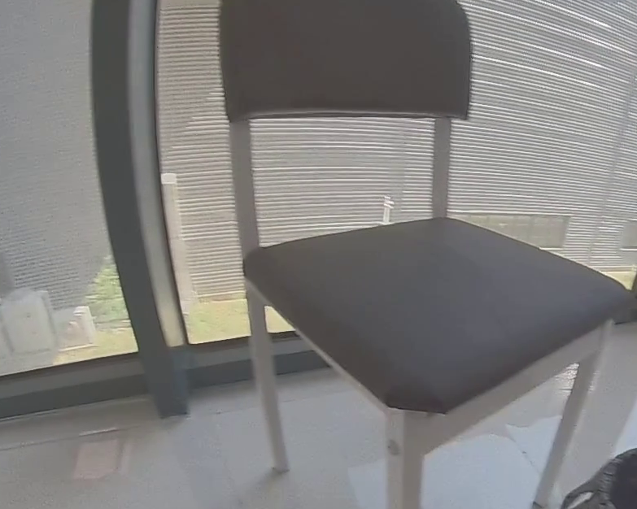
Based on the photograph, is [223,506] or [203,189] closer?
[223,506]

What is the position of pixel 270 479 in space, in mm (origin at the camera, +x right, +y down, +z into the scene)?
(-111, 396, 729)

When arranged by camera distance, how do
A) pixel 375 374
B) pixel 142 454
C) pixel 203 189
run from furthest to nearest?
pixel 203 189 > pixel 142 454 > pixel 375 374

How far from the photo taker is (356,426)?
0.84 meters

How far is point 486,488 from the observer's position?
63.9cm

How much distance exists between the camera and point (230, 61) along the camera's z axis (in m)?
0.50

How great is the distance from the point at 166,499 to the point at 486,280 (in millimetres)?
672

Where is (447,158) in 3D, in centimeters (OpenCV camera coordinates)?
(21.2, -17.1, 71.8)

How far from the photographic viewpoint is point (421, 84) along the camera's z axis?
2.036 feet

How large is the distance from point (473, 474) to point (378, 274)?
0.49 m

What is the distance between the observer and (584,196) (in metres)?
1.06

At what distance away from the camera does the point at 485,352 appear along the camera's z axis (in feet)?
1.03

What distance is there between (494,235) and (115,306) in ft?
2.73

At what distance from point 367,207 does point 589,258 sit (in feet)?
2.44

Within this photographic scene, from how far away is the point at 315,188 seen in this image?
96.6 cm

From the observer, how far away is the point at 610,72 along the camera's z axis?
3.085 ft

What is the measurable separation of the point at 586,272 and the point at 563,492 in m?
0.46

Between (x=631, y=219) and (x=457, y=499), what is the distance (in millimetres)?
1071

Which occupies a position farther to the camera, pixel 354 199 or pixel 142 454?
pixel 354 199

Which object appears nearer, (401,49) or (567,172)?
(401,49)

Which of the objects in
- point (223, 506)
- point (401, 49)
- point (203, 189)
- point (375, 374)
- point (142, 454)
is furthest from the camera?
point (203, 189)

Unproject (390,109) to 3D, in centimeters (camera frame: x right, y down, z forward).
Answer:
(9.3, -21.0, 61.3)

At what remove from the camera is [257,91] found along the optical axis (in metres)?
0.52
